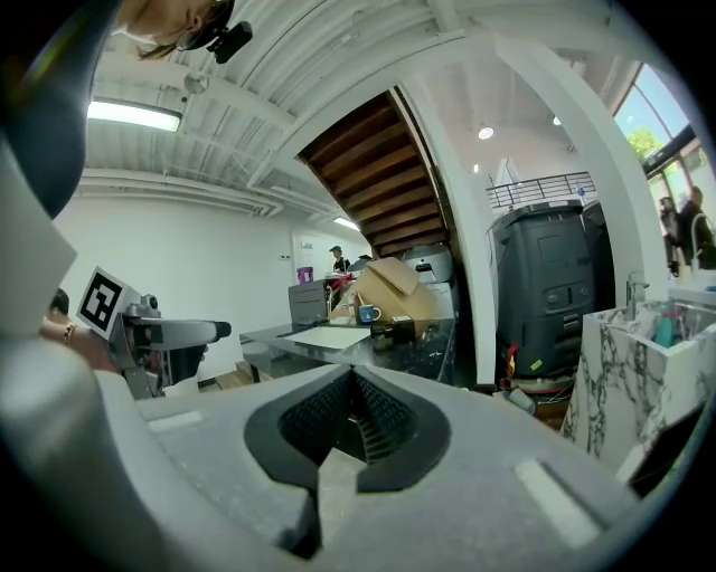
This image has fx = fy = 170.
What's nearer the camera in this picture, the spot at (290, 207) or the spot at (403, 150)?

In the depth comparison of the spot at (290, 207) and the spot at (403, 150), the closer one is the spot at (403, 150).

What's the depth to the spot at (351, 254)? Answer in centimeters.

The range from the camera to the spot at (351, 254) is 429 centimeters.

distance camera the spot at (308, 244)
Answer in centimeters.

In camera coordinates, the spot at (308, 244) has a depth of 333 centimeters.

